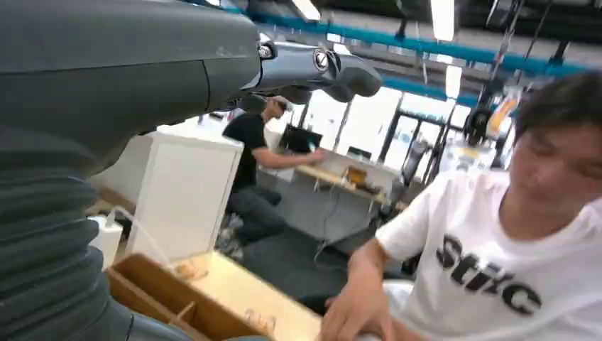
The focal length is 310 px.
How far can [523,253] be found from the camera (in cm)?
50.7

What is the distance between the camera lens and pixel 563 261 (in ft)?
1.57

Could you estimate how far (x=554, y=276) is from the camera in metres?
0.48

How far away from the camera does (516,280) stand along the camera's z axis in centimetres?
51.0

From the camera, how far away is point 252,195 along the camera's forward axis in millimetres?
1887
